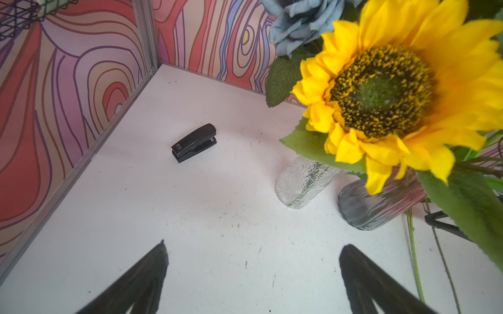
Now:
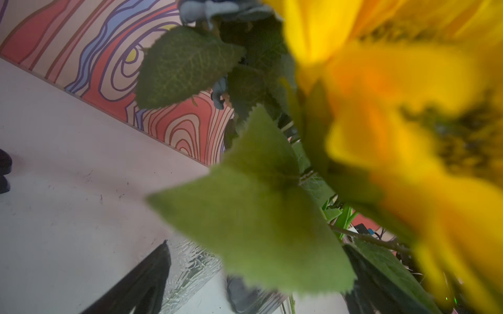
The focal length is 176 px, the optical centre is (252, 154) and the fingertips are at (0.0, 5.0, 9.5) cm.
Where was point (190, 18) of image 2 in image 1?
[280, 54]
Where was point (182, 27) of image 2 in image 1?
[278, 59]
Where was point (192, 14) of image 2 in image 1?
[281, 52]
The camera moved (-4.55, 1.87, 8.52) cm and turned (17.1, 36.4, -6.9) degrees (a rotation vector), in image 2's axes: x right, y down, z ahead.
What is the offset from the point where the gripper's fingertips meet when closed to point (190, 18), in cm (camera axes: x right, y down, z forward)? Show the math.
Same point in image 1: (280, 54)
Lens distortion: small
Without the rotation = (280, 54) rotated by (-17.1, -36.4, 6.9) degrees = (173, 108)
Shift in y = 108 - 18 = 90 px
Pixels from centre = 108 - 154 = -46 px
Depth = (focal length * move down - pixels from centre * move ahead) / shift = (176 * 1.87 - (-46) * 8.52) / 90 = (329.12 - (-391.92)) / 90 = 721.04 / 90 = 8.0 cm
Right of the camera: about -2.8 cm
Down from the camera: about -5.8 cm
Offset = (right, down, depth) - fingertips = (-2.8, -5.8, 8.0) - (0.0, 5.0, 9.5) = (-2.8, -10.8, -1.5) cm
Is that point where the fingertips would close? no
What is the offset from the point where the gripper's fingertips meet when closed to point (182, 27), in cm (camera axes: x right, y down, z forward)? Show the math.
Same point in image 1: (278, 59)
Lens distortion: small
Without the rotation = (278, 59) rotated by (-17.1, -36.4, 6.9) degrees = (170, 111)
Shift in y = 111 - 27 = 84 px
Pixels from centre = 111 - 154 = -43 px
Depth = (focal length * move down - pixels from centre * move ahead) / shift = (176 * 1.87 - (-43) * 8.52) / 84 = (329.12 - (-366.36)) / 84 = 695.48 / 84 = 8.3 cm
Right of the camera: about -3.3 cm
Down from the camera: about -5.6 cm
Offset = (right, down, depth) - fingertips = (-3.3, -5.6, 8.3) - (0.0, 5.0, 9.5) = (-3.3, -10.6, -1.2) cm
Is that point where the fingertips would close? no
